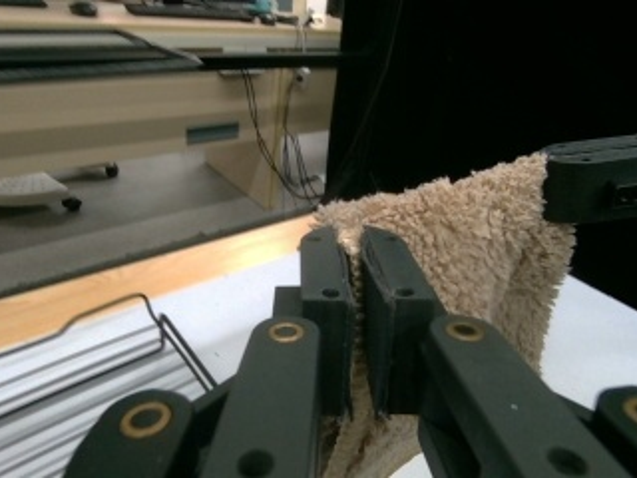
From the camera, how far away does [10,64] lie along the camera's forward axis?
0.819 meters

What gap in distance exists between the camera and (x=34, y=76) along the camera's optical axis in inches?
33.35

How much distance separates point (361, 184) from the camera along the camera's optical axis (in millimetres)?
1618

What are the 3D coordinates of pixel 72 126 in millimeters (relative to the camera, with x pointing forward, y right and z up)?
(1257, -734, 336)

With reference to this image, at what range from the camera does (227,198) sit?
77.02 inches

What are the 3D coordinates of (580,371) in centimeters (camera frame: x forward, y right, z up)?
(43.9, 26.2, -13.3)

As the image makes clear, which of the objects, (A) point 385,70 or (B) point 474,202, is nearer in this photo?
(B) point 474,202

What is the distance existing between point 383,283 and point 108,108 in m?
1.440

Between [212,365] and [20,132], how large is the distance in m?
1.165

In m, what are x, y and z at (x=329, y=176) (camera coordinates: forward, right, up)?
(1.653, 0.040, 0.239)

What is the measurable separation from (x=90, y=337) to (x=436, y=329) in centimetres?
39.9

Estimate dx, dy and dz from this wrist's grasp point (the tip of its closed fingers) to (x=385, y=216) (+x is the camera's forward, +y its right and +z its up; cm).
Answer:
(1.9, 1.5, 1.5)

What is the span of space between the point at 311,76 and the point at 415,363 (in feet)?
5.689

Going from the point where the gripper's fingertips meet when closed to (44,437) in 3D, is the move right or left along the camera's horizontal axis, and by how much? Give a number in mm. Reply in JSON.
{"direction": "left", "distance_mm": 205}

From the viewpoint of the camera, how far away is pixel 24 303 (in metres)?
0.438

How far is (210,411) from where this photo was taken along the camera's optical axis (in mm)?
63

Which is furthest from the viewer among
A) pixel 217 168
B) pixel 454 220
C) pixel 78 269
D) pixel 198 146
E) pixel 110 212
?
pixel 217 168

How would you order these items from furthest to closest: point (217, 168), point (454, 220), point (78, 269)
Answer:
point (217, 168), point (78, 269), point (454, 220)

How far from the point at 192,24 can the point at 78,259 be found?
861 millimetres

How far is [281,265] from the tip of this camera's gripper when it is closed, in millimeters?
412

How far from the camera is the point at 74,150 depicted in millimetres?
1292

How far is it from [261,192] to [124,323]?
1.514m

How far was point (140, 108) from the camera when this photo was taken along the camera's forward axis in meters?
1.361

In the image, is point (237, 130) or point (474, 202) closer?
point (474, 202)

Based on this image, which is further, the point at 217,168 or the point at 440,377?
the point at 217,168

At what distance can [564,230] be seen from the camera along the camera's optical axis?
0.167 m

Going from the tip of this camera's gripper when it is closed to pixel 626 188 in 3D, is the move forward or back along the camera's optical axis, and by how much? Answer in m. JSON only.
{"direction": "forward", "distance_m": 0.040}
